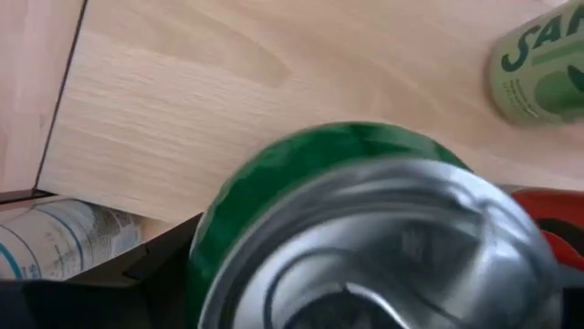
> how far left-right is the green can located at (536, 69) relative to the hand
I need it in centimeters. Return JSON. Count right as positive.
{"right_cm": 11.7}
> Give me the range from the camera to the green can located at (536, 69). I need it in centimeters. Return JSON.
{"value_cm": 15.2}
> How far vertically does the green can located at (536, 69) sit from the gripper's forward line, in the gripper's own frame (centimeters)? Return JSON. Count up as positive.
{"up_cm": 4.9}
